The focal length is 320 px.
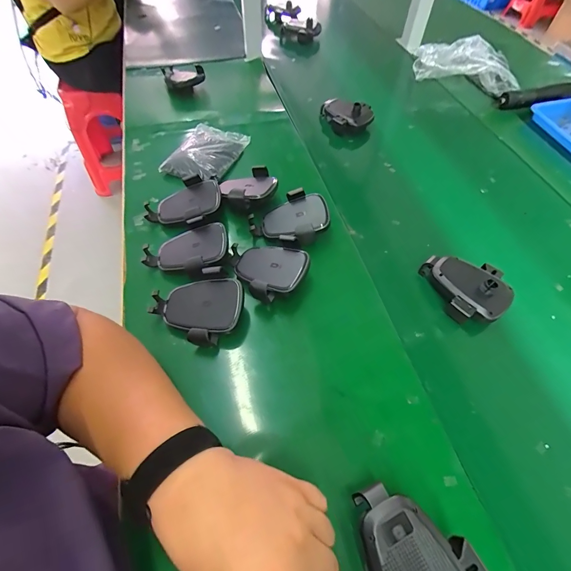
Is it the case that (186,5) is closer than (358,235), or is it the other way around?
(358,235)

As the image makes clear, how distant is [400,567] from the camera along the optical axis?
237 mm

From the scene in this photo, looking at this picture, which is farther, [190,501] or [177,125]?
[177,125]

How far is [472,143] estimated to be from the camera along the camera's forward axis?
0.655 meters

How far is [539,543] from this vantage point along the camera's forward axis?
32.1cm

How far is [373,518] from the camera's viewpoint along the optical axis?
255mm

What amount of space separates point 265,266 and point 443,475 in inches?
12.12

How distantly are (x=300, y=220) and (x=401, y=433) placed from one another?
30.4cm

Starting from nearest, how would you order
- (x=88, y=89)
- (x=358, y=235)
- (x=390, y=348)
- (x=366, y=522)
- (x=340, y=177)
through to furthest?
(x=366, y=522) < (x=390, y=348) < (x=358, y=235) < (x=340, y=177) < (x=88, y=89)

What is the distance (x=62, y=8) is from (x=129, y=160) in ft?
2.124

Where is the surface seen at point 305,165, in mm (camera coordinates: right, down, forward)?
(38, -225, 600)

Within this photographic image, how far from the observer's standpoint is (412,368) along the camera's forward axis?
0.379 metres

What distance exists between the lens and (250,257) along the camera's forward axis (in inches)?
17.87

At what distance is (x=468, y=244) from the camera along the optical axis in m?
0.506

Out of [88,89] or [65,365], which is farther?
[88,89]

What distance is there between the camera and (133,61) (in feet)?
2.522

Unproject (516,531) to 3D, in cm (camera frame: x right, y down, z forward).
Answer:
(23.8, 25.4, 33.0)

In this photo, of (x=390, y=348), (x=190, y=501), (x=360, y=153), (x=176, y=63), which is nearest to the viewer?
(x=190, y=501)

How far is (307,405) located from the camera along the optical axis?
0.362m

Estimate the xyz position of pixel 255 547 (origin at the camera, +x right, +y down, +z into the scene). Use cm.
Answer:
(-1.9, 17.0, 20.7)

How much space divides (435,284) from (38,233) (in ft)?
4.905

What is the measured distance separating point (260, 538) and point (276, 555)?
1.4 cm

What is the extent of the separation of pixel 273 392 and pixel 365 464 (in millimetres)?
124
